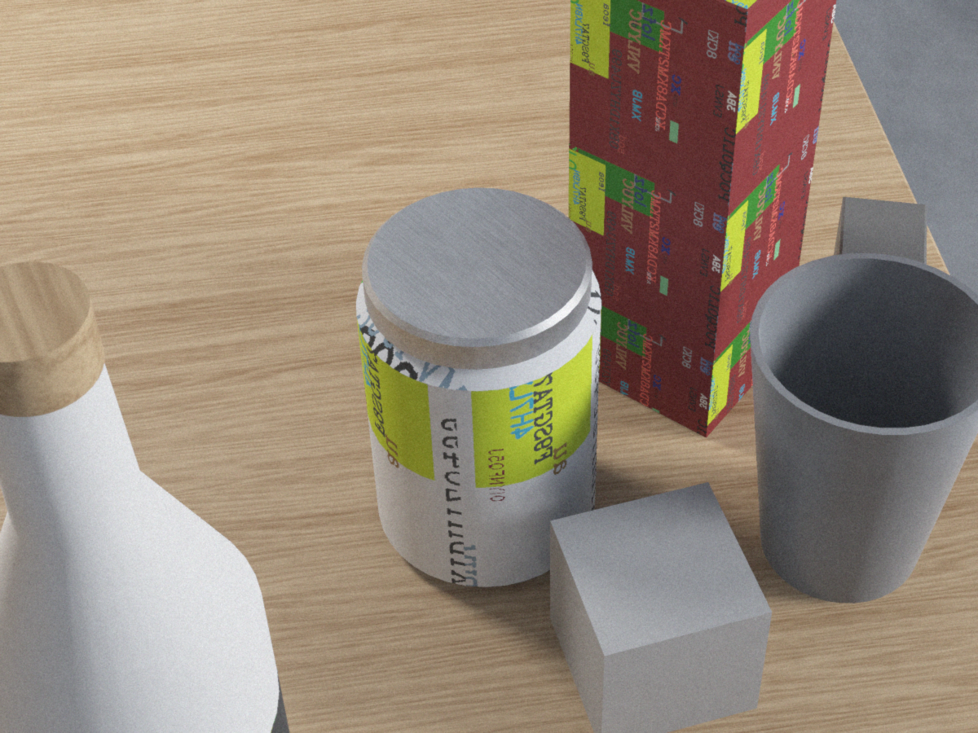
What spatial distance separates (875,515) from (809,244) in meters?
0.219

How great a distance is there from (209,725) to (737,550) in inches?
9.56

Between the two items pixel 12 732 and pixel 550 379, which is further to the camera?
pixel 550 379

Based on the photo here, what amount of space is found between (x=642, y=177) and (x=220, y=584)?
0.285 m

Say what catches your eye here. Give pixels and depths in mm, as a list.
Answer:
- cube (658,612): 608 mm

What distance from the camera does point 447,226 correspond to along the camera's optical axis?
2.067 feet

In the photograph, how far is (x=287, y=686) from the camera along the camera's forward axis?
0.663 m

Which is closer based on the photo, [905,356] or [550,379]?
[550,379]

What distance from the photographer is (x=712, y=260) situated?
67.0cm

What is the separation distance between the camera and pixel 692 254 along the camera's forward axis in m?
0.675

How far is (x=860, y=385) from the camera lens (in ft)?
2.253

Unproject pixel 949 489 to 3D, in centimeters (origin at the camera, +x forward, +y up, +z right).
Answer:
(64.4, -4.5, 16.7)

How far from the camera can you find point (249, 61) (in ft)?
3.041

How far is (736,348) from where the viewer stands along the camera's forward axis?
2.369ft

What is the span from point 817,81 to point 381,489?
0.226m

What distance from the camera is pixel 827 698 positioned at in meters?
0.653

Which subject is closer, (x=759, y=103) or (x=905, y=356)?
(x=759, y=103)

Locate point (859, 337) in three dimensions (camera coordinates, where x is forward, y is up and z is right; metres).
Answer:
(0.672, 0.011, 0.140)
